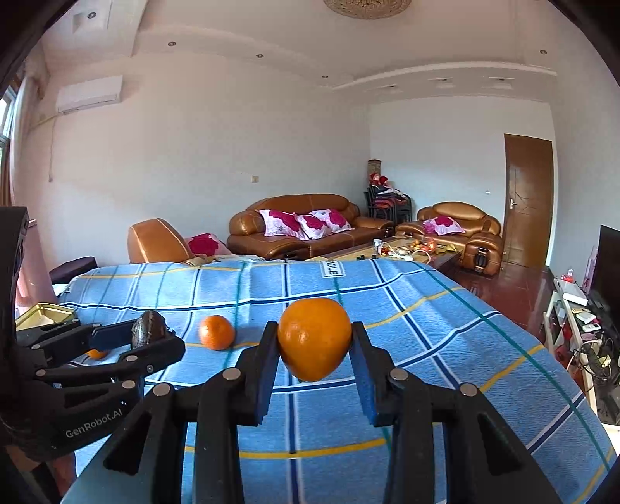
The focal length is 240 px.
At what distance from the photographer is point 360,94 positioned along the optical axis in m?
3.410

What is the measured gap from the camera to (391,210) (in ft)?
11.809

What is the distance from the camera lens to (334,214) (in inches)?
120.64

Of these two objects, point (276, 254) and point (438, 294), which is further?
point (276, 254)

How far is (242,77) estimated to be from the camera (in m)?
2.228

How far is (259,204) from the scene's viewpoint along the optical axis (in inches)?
109.18

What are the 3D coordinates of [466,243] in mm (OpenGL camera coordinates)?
(1893, 286, -2476)

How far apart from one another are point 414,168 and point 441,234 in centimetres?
158.9

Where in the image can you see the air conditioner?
[88, 94]

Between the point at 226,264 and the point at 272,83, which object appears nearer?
the point at 226,264

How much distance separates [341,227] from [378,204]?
1.148 meters

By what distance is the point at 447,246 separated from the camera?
1.940m

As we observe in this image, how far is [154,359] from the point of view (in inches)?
4.50

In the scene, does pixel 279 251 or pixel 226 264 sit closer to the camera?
pixel 226 264

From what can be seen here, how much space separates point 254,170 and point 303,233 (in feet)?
3.621

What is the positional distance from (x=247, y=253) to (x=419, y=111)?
151.03 inches

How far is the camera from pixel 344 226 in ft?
9.967

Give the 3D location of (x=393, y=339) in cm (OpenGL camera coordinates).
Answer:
(9.6, -8.7, -26.4)
